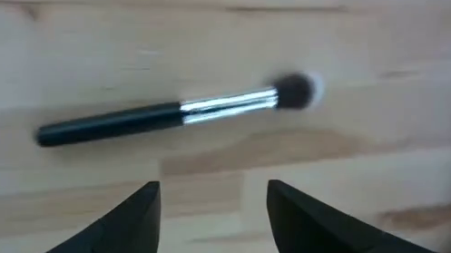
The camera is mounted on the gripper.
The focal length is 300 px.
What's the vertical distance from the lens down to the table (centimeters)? roughly 14.4 cm
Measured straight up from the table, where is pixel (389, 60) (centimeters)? roughly 0.0 cm
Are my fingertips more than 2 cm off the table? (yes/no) yes
